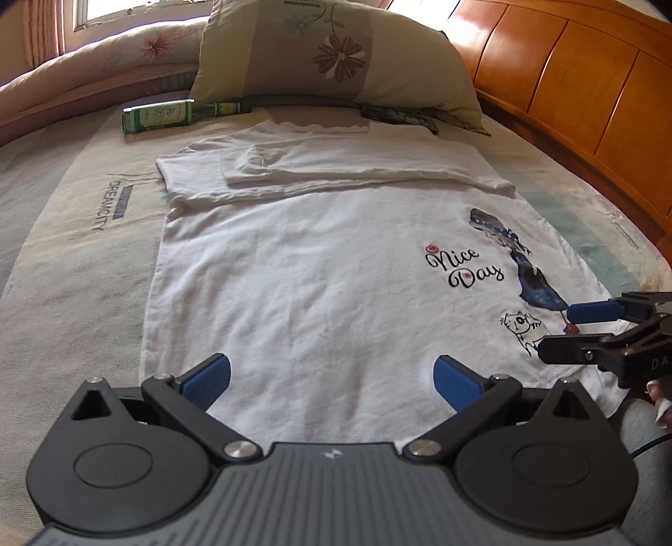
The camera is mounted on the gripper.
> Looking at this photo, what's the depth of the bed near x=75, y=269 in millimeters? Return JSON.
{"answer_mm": 203}
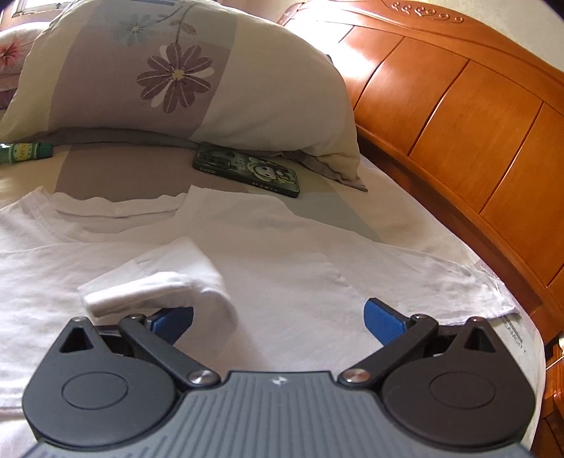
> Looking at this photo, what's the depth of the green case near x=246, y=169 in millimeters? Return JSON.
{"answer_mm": 361}
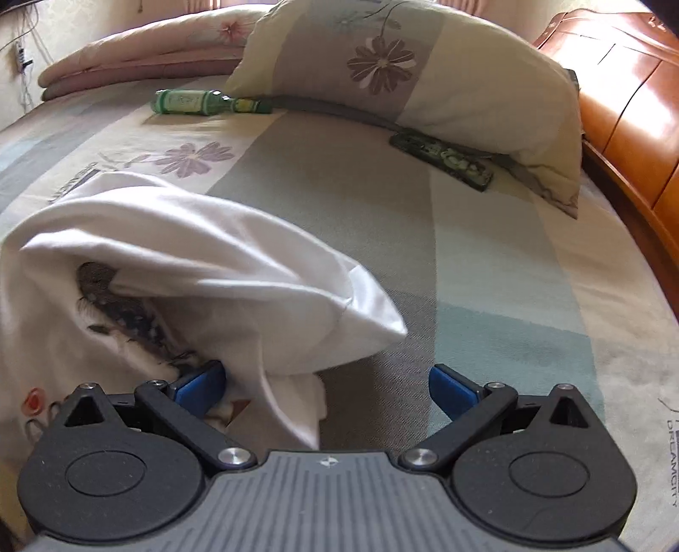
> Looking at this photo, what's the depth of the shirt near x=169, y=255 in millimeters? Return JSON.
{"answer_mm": 110}
